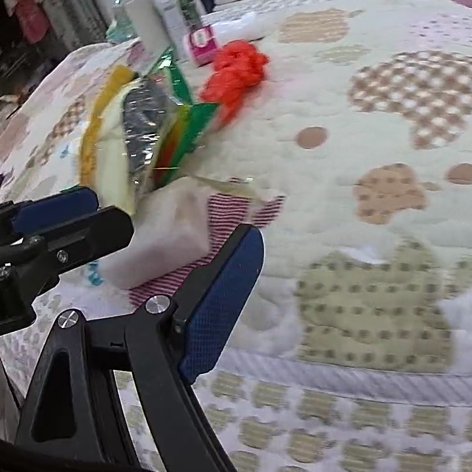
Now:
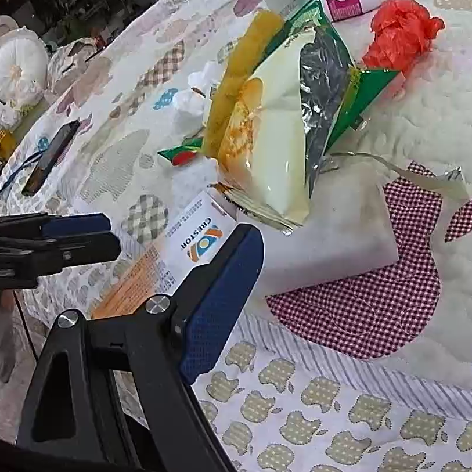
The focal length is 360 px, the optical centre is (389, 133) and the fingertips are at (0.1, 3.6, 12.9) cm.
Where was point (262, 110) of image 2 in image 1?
[99, 141]
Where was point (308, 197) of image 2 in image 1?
[136, 209]
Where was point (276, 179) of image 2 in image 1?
[111, 195]
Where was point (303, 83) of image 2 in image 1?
[127, 119]
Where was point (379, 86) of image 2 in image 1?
[207, 117]
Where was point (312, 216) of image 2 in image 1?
[140, 225]
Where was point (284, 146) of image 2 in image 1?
[115, 168]
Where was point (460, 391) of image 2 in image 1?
[252, 355]
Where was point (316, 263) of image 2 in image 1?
[141, 261]
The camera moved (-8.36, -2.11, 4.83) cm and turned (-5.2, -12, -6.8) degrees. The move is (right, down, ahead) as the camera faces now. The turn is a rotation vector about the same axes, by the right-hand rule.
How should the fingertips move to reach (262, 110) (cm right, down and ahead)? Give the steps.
Same point in image 1: (99, 141)
Lens distortion: too large to triangulate
Estimated depth ≈ 15.7 cm
Right of the camera ≈ -5.8 cm
Down from the camera ≈ -1.1 cm
From the fingertips = (right, down, depth) - fingertips = (-5.8, -1.1, 15.7) - (0.1, 3.6, 12.9) = (-5.9, -4.7, 2.8) cm
Is that point where the fingertips would close? no
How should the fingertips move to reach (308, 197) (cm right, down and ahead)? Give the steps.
Same point in image 1: (136, 209)
Lens distortion: too large to triangulate
Estimated depth ≈ 15.4 cm
Right of the camera = (x - centre x) × depth / focal length = (308 - 389) × 15.4 / 360 = -3.5 cm
Down from the camera = (y - centre y) × depth / focal length = (197 - 133) × 15.4 / 360 = 2.7 cm
From the fingertips = (right, down, depth) - fingertips = (-3.5, 2.7, 15.4) - (0.1, 3.6, 12.9) = (-3.6, -0.9, 2.5) cm
Is that point where the fingertips would close? no
